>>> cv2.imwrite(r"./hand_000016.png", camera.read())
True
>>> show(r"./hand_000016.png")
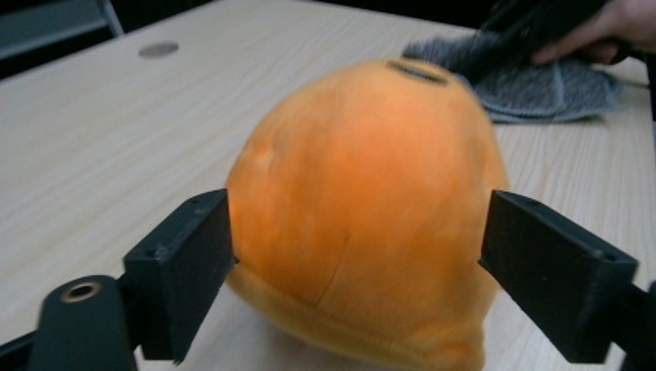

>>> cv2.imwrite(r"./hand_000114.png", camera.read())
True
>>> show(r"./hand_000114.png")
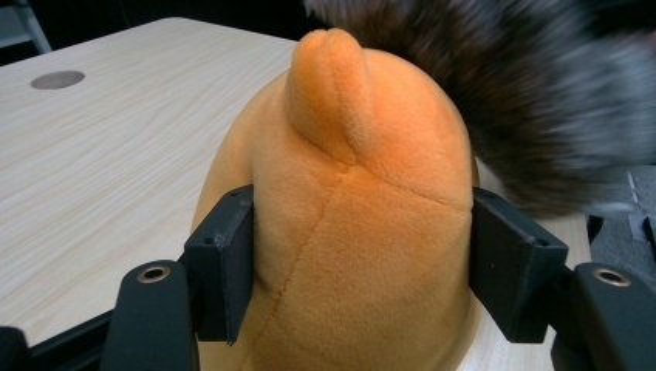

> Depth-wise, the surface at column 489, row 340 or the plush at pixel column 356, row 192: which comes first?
The plush at pixel column 356, row 192.
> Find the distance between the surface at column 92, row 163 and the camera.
10.3 in.
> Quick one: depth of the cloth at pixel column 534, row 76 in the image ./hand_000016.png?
11.6 in.
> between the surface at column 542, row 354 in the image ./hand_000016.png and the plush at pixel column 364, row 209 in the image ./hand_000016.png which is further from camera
The surface at column 542, row 354 in the image ./hand_000016.png.
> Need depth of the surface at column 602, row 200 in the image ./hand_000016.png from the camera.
8.8 in.
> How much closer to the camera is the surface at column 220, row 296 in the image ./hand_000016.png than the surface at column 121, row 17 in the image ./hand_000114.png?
44.3 in.
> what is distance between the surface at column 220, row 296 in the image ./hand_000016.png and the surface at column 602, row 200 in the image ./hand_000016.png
9.9 in.
